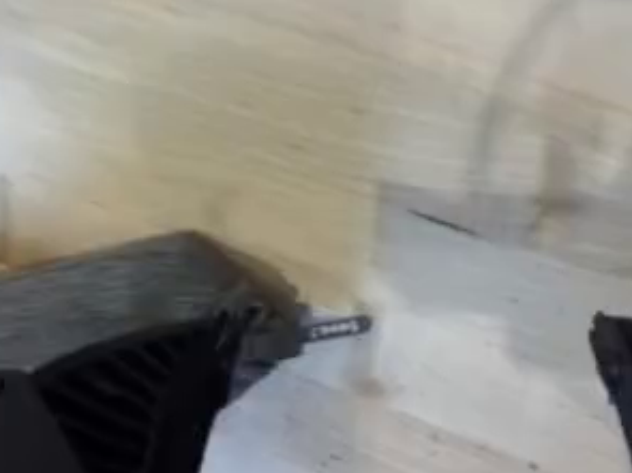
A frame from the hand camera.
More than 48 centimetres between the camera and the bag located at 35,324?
no
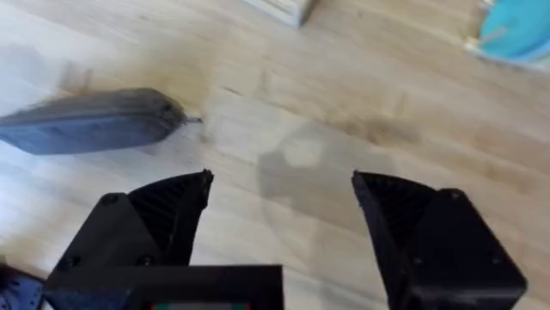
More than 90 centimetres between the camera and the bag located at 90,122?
no
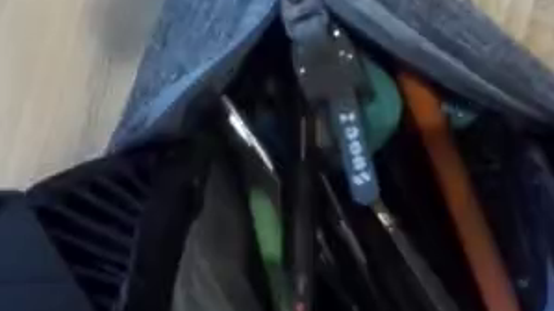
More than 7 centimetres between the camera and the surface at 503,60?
yes
